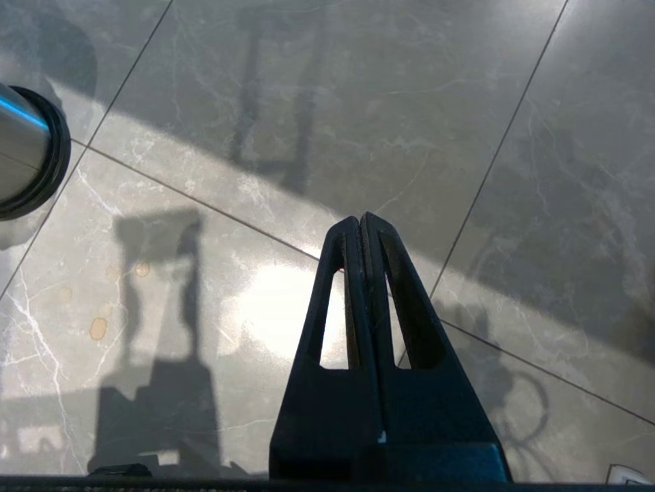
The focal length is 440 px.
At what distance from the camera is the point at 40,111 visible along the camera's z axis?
68.0cm

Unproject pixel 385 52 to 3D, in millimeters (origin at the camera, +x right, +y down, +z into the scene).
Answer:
(91, -303, 685)

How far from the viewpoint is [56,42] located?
2.375 ft

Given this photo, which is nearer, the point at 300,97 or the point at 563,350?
the point at 563,350

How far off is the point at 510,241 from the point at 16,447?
783 mm

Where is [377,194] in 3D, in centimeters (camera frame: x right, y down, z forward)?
(7.5, -7.6, 65.3)

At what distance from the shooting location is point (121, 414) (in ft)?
2.08

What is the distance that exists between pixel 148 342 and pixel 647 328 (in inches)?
27.90

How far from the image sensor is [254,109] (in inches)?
27.03

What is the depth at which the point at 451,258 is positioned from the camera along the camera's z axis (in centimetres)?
62.9

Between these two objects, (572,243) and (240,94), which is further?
(240,94)

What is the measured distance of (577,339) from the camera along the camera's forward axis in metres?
0.60

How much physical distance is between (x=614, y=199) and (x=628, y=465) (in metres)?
0.36

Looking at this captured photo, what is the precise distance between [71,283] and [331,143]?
453 millimetres

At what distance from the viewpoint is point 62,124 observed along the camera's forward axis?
691 millimetres

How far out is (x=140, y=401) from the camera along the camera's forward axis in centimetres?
63.3

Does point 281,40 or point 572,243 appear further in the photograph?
point 281,40

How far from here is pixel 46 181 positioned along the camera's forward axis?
2.211 ft

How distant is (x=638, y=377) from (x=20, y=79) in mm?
1046

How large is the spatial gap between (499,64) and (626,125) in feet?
0.67

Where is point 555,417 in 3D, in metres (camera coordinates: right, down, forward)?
(0.308, 0.231, 0.587)
